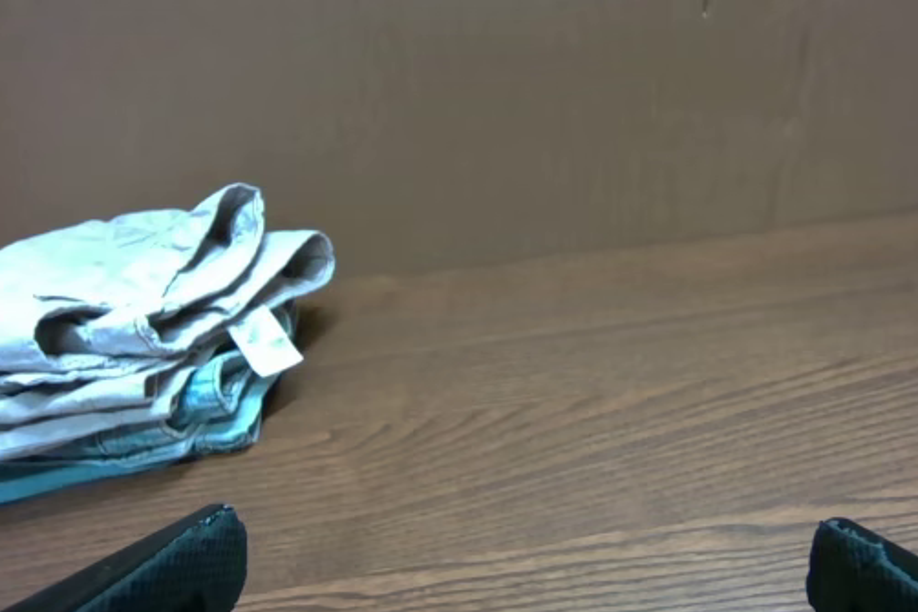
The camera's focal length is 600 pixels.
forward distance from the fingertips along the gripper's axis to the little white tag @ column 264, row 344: 29 centimetres.
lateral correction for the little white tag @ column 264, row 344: Left.
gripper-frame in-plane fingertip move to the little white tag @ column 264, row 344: 18 centimetres left, then 11 centimetres down.
